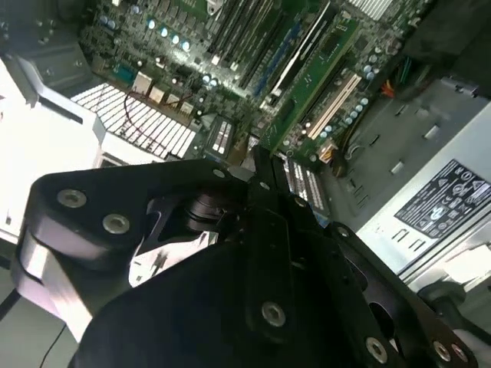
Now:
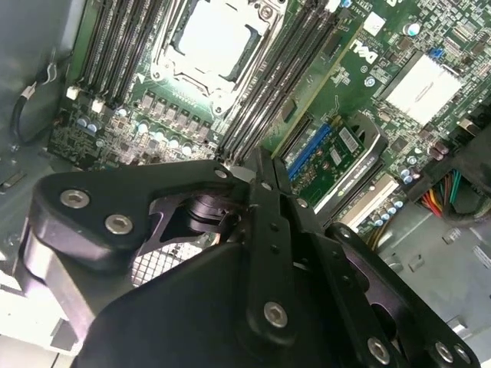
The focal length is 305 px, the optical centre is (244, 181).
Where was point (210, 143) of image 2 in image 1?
[205, 42]
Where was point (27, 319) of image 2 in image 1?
hidden
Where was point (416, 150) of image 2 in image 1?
[376, 50]
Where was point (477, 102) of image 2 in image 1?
[423, 2]
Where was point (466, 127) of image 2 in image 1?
[414, 24]
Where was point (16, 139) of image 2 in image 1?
[54, 13]
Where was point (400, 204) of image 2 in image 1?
[366, 101]
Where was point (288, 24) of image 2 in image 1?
out of view
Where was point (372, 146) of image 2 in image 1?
[323, 11]
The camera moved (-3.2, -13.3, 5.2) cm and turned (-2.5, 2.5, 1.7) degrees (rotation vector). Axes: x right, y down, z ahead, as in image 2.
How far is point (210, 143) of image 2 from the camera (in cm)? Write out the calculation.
In image 1: (205, 42)
Lens distortion: small
Corrected for the turn = (205, 42) rotated by (2.5, -2.5, -1.7) degrees = (186, 26)
Disparity in y = 26 - 143 = -117 px
Pixels from centre = 26 - 181 = -155 px
Depth = (focal length · move down - pixels from centre · move ahead) / disparity = (305 · (-13.3) - (-155) · 5.2) / (-117) = (-4056.5 - (-806)) / (-117) = -3250.5 / (-117) = 27.8 cm
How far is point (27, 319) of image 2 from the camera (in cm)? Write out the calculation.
In image 1: hidden, so can't triangulate
Estimated depth ≈ 45.2 cm
